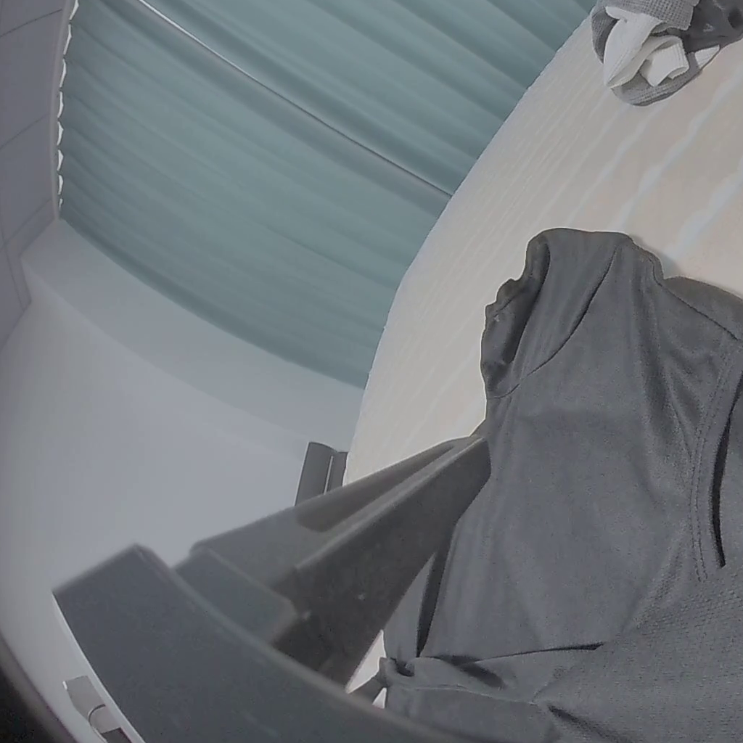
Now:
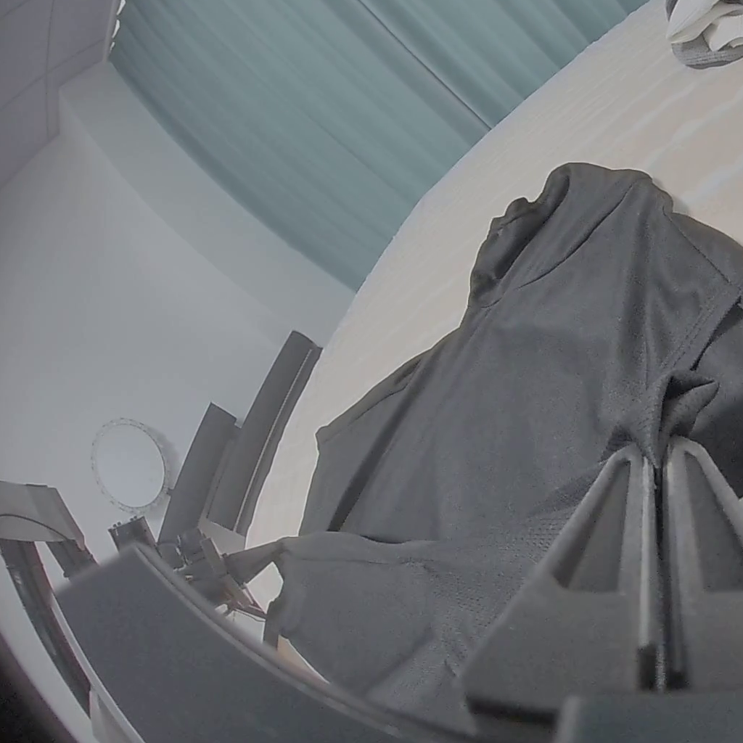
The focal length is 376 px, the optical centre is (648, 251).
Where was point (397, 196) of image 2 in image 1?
[376, 284]
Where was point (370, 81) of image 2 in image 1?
[321, 179]
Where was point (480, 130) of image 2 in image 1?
[441, 200]
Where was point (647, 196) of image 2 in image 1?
[634, 260]
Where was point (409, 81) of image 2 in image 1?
[359, 169]
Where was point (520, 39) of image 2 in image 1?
[457, 101]
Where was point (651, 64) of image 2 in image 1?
[595, 106]
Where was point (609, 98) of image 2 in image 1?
[562, 149]
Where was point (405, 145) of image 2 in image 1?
[371, 232]
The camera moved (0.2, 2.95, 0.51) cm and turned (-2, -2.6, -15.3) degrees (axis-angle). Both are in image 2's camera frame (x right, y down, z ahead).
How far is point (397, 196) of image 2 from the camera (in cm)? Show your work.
Same point in image 1: (376, 284)
Lens distortion: too large to triangulate
Depth ≈ 173.5 cm
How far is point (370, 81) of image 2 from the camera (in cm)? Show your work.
Same point in image 1: (321, 179)
Lens distortion: too large to triangulate
Depth ≈ 133.1 cm
